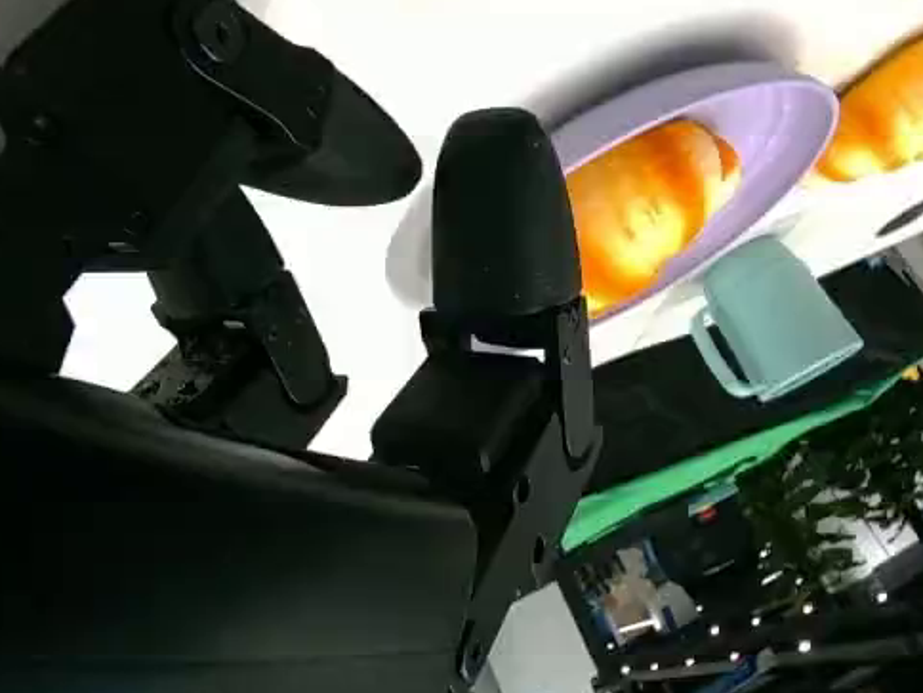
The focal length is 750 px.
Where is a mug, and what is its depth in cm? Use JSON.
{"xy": [784, 329], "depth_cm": 48.9}
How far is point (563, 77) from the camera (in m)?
0.244
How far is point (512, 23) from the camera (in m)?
0.211
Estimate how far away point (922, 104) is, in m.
0.334
